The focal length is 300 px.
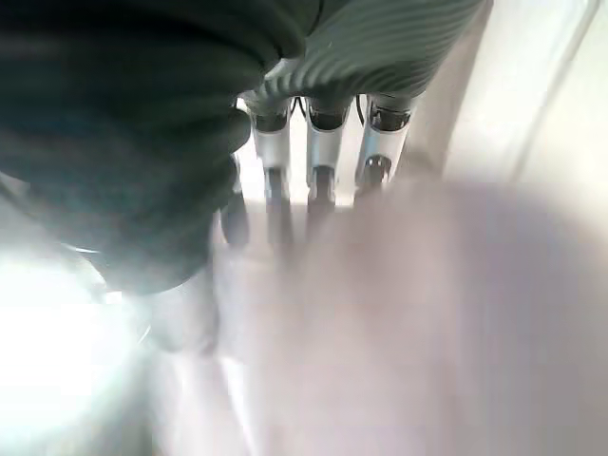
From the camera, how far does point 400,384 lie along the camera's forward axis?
0.10m

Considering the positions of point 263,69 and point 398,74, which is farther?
point 398,74

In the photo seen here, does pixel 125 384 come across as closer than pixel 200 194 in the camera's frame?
No

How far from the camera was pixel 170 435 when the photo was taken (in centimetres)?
10.8

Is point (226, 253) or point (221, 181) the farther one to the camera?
point (226, 253)

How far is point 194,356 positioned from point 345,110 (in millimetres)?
117

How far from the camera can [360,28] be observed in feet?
0.26

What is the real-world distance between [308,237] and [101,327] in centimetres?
10.2

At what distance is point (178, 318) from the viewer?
0.296 ft

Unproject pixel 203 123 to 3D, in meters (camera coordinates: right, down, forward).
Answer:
(-0.017, -0.024, 0.060)

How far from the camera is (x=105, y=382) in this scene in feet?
0.46

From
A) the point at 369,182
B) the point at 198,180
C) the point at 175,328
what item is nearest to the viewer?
the point at 198,180

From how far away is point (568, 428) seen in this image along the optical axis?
0.10m

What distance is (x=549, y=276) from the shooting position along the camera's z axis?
0.12 meters

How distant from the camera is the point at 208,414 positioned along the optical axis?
4.26 inches

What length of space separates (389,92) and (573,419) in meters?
0.13

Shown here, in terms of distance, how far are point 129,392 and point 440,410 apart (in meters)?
0.12

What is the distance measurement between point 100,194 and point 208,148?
0.03m

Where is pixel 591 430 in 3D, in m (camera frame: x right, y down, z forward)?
(0.107, 0.067, 0.105)

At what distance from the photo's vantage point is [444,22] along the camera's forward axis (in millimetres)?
79

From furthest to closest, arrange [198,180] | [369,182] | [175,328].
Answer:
[369,182], [175,328], [198,180]

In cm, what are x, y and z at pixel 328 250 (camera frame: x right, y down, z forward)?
(1.7, 0.3, 13.1)

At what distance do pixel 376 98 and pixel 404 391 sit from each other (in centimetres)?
11.3
